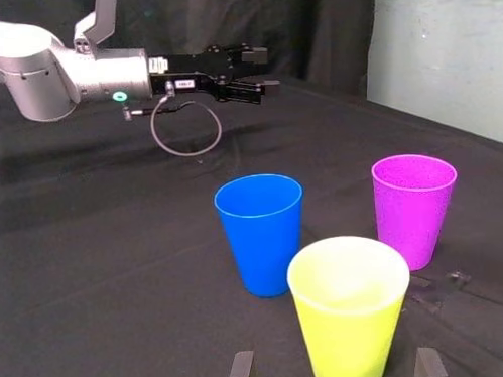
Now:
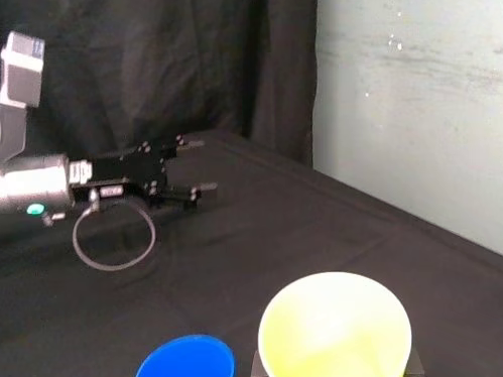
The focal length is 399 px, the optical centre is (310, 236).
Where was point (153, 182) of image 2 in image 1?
[222, 76]
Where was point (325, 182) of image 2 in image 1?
[380, 109]
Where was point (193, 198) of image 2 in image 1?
[257, 90]
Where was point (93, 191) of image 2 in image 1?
[169, 81]
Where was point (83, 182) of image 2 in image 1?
[160, 72]
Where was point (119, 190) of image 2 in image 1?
[191, 82]
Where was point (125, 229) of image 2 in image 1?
[192, 141]
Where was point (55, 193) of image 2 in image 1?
[138, 82]
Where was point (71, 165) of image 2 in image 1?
[150, 59]
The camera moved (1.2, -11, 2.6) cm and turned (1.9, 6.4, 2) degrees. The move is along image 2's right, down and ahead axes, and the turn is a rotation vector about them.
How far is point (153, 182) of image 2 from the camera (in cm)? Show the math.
Same point in image 1: (222, 76)
Lens distortion: small
Without the rotation = (222, 76) rotated by (-1.9, -6.4, -2) degrees = (170, 90)
Parallax in y = 90 − 182 = -92 px
Pixels from centre = 90 − 236 = -146 px
Depth = (focal length × move down − pixels from centre × move ahead) / parallax = (399 × (-11) − (-146) × 2.6) / (-92) = (-4389 − (-379.6)) / (-92) = -4009.4 / (-92) = 43.6 cm
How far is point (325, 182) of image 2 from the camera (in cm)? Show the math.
Same point in image 1: (380, 109)
Lens distortion: small
Without the rotation = (380, 109) rotated by (-1.9, -6.4, -2) degrees = (330, 123)
Parallax in y = 123 − 182 = -59 px
Pixels from centre = 123 − 236 = -113 px
Depth = (focal length × move down − pixels from centre × move ahead) / parallax = (399 × (-11) − (-113) × 2.6) / (-59) = (-4389 − (-293.8)) / (-59) = -4095.2 / (-59) = 69.4 cm
